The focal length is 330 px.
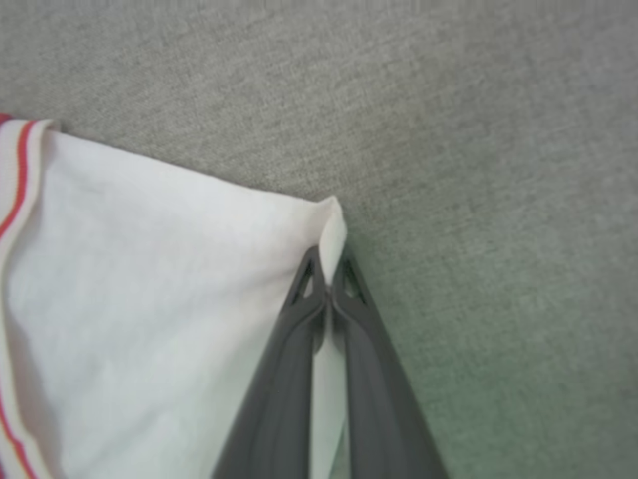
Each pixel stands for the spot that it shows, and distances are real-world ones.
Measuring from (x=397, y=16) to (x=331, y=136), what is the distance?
0.131 ft

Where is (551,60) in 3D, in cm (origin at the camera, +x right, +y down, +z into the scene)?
(6.6, -5.1, 8.8)

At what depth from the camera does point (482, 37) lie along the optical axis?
90 millimetres

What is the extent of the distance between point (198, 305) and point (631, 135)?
0.135 meters

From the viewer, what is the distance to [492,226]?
0.297 ft

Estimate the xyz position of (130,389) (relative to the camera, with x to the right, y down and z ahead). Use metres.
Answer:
(-0.061, 0.049, 0.104)

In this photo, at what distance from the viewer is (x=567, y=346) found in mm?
89

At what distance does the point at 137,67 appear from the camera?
104mm

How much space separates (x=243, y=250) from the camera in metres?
0.097

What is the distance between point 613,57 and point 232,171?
115mm

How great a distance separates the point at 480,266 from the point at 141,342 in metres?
0.106

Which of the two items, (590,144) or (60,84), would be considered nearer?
(590,144)

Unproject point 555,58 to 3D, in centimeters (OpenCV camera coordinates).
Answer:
(6.7, -5.1, 8.8)

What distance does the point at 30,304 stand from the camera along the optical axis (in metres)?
0.107

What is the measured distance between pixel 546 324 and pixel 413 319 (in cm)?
3.7

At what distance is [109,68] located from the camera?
0.105 metres

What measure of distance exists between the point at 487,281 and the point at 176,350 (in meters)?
0.096

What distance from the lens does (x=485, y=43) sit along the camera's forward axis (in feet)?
0.296

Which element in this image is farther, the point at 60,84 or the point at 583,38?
the point at 60,84

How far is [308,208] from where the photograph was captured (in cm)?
9.5

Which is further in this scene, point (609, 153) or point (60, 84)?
point (60, 84)
